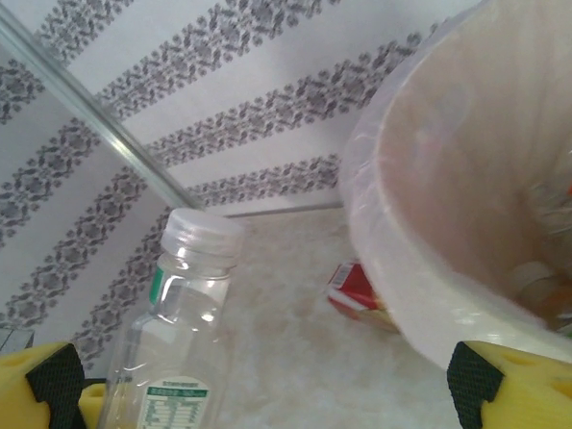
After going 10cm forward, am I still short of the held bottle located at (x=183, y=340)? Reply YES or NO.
NO
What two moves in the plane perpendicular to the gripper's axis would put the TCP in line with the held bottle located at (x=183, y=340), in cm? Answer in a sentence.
You'd move 4.0cm to the left and 6.2cm down.
